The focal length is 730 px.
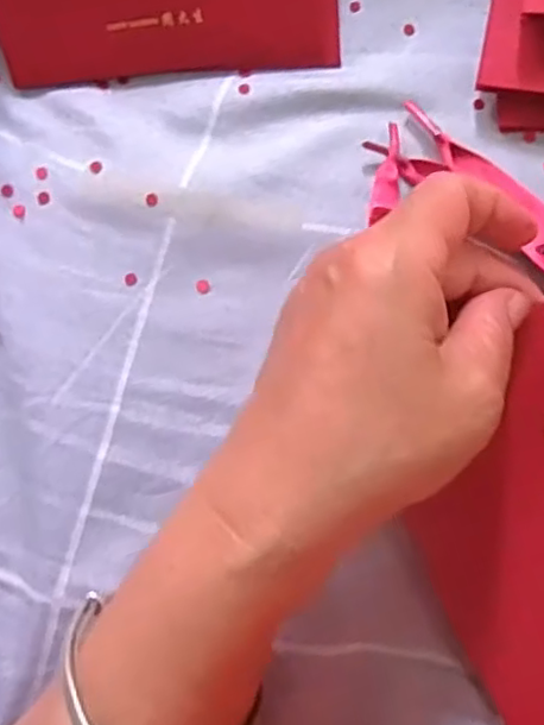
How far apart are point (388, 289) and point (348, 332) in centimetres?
1.6

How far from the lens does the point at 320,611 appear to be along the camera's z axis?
274 mm

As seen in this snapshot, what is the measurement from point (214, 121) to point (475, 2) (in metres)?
0.134

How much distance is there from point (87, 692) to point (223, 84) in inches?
9.04

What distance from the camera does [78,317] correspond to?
31.2 cm

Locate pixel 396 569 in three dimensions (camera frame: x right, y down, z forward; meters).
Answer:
(0.045, 0.071, 0.275)

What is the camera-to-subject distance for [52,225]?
321 mm

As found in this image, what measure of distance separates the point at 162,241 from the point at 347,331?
13.6cm

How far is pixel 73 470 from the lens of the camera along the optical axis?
0.300 metres

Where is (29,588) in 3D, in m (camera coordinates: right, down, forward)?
(-0.084, 0.077, 0.296)

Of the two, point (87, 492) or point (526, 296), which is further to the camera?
point (87, 492)

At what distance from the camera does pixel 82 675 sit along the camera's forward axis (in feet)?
0.730

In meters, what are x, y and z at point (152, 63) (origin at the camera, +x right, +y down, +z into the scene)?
(-0.054, -0.134, 0.319)

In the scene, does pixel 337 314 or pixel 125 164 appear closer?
pixel 337 314

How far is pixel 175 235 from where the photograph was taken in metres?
0.307

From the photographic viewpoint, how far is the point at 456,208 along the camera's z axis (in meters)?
0.214

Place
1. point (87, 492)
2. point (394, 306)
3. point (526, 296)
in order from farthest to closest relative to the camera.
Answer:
point (87, 492) → point (526, 296) → point (394, 306)

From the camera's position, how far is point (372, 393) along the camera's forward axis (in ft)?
0.632

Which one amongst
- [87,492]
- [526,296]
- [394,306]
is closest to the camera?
[394,306]

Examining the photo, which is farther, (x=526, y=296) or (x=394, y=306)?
(x=526, y=296)

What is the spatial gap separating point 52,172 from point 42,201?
0.013 meters

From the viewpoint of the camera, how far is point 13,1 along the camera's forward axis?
30.9cm
